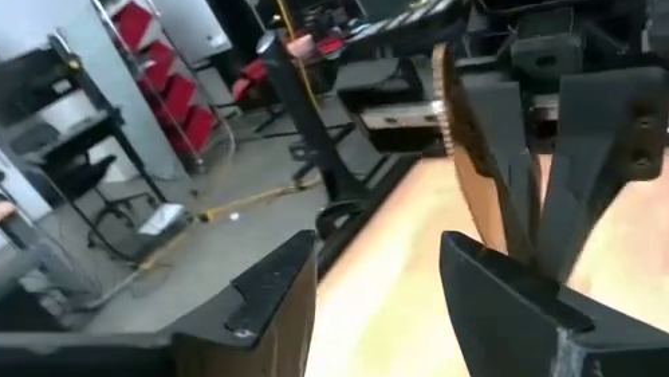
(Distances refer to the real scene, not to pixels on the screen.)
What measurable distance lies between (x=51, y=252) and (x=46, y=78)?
114.9 centimetres

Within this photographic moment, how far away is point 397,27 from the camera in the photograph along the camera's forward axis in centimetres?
194.1

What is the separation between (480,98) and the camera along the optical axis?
6.36 inches

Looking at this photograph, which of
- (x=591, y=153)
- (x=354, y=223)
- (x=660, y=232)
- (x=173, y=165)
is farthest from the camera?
(x=173, y=165)

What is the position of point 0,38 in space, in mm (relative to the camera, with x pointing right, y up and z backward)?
(-2589, 1163, -3262)

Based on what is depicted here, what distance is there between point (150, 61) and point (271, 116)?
54.82 inches

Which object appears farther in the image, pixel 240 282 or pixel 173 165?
pixel 173 165

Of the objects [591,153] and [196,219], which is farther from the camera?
[196,219]

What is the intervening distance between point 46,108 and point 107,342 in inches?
137.23

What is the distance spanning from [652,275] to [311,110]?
2.055m

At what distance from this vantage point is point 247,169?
3.891 metres

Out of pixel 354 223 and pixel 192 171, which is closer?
pixel 354 223

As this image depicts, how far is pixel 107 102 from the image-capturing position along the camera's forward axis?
3.085 m

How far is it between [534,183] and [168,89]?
4.401 m

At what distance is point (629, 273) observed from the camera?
36.9 cm

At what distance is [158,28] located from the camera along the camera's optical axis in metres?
4.222

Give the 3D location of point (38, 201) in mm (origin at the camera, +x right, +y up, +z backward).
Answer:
(-2199, -99, -3170)

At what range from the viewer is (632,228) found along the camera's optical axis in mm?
406

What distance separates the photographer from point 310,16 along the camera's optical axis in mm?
2471

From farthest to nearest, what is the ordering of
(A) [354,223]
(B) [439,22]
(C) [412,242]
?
(B) [439,22] > (A) [354,223] > (C) [412,242]

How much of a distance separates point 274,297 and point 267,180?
3424mm

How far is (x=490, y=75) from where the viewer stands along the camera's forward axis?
0.167 m

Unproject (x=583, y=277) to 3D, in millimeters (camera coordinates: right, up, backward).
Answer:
(220, -78, -385)
